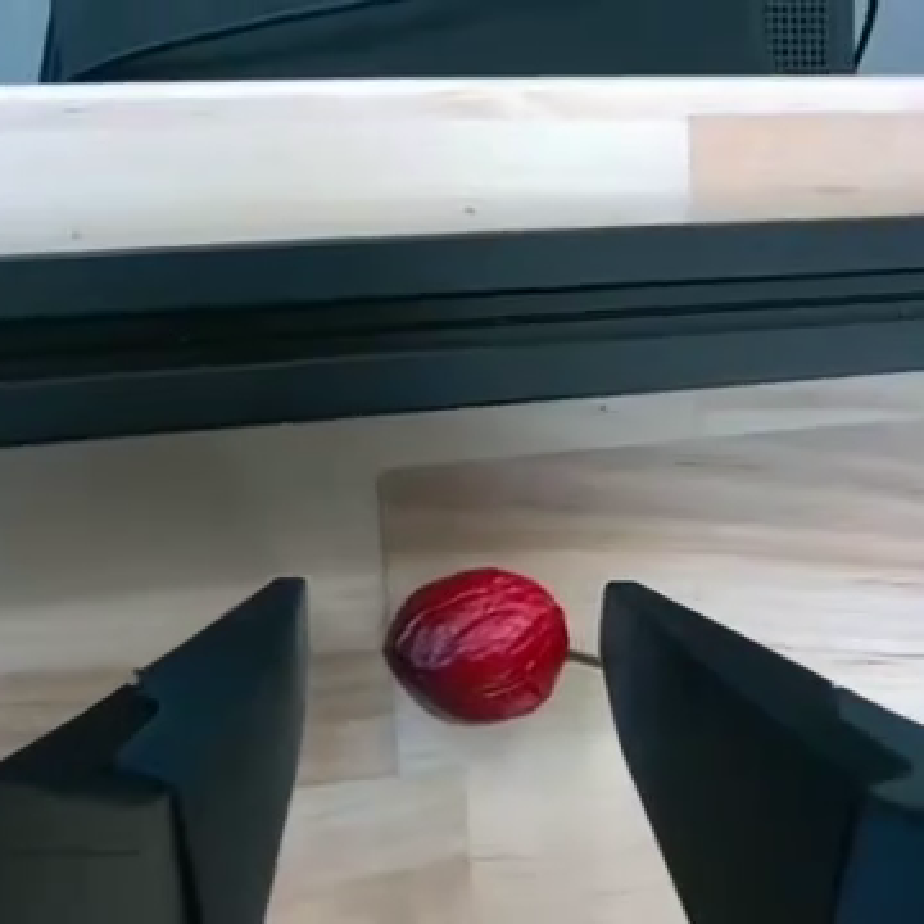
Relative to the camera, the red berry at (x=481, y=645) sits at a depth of 4 in.
